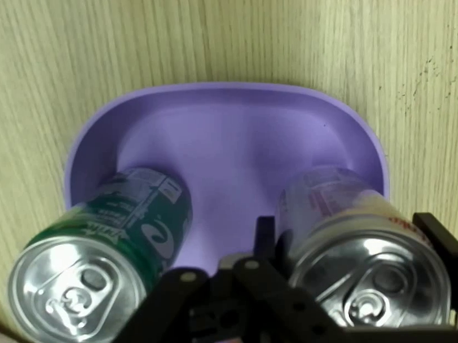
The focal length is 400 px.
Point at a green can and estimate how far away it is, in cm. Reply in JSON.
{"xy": [80, 287], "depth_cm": 15.2}
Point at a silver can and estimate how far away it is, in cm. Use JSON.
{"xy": [372, 275], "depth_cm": 13.2}
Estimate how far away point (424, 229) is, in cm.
15.1
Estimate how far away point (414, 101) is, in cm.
24.2
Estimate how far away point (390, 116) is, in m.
0.244
